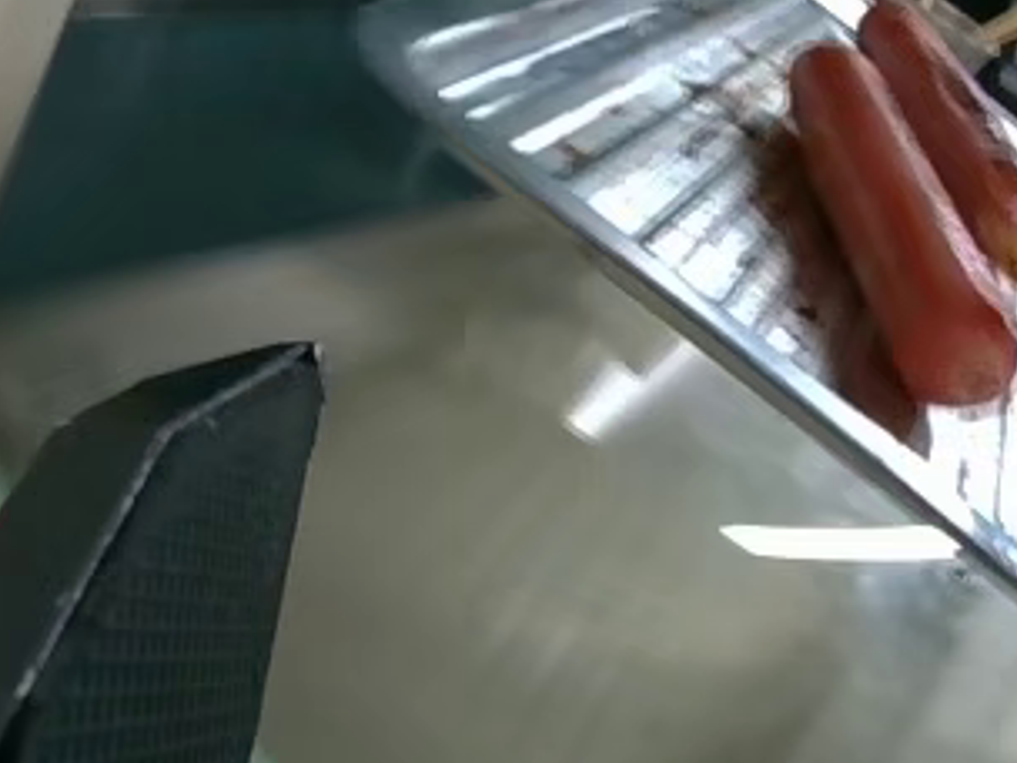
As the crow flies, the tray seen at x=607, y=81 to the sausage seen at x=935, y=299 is 8 cm.
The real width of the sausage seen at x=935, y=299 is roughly 2 cm.
